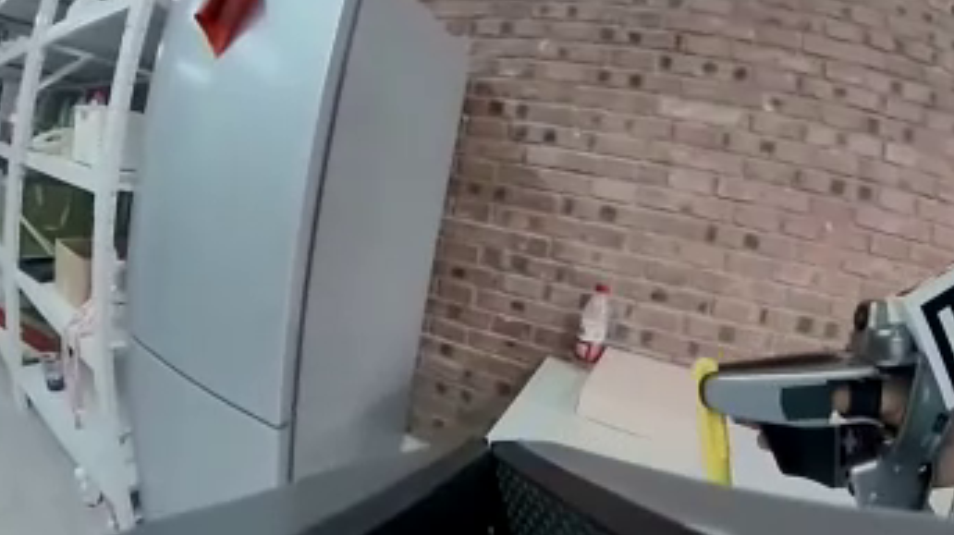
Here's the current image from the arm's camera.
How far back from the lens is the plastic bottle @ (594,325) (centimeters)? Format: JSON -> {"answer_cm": 99.3}
